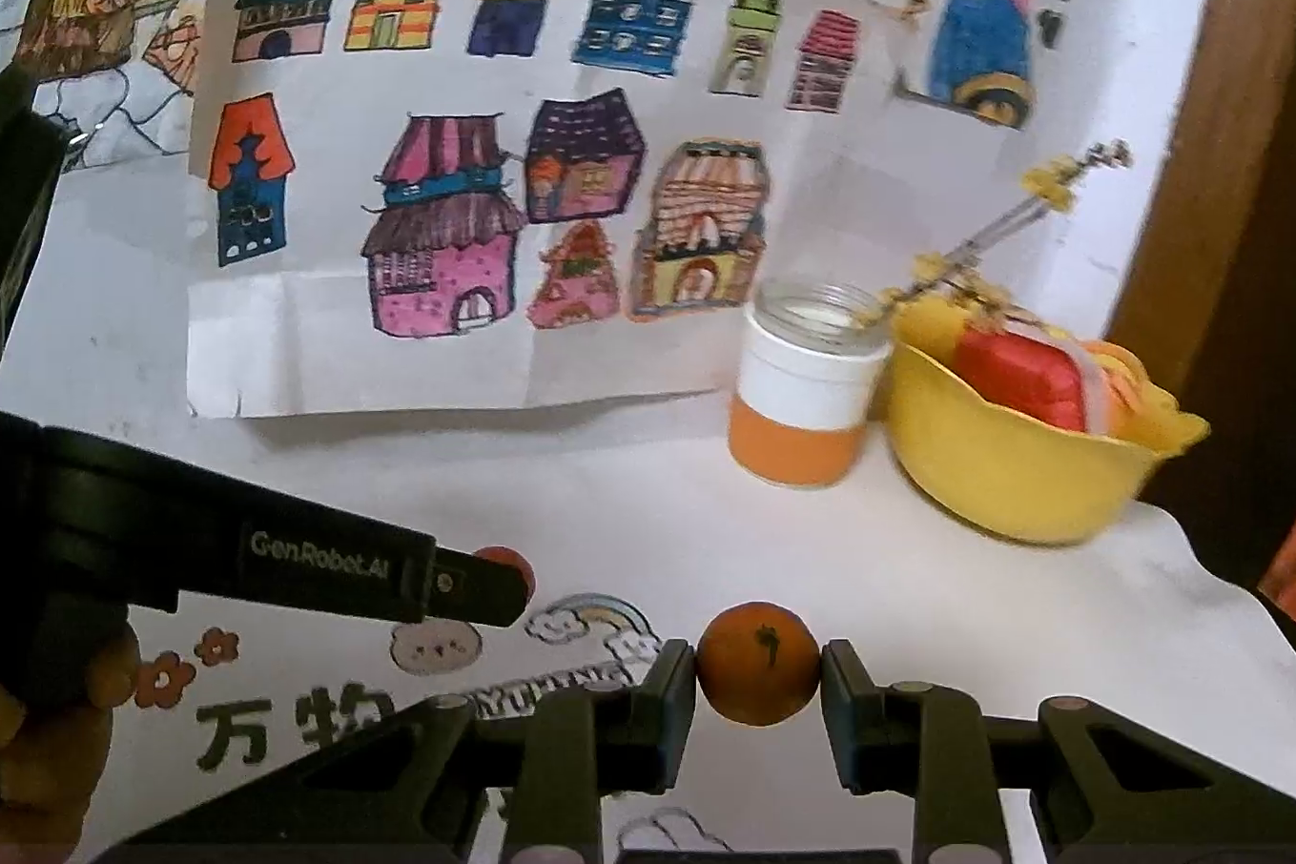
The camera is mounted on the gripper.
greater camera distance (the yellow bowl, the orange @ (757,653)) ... yellow bowl
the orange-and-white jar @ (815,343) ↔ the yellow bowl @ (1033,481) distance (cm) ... 13.8
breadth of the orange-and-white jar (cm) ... 7.4
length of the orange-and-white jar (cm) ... 11.6
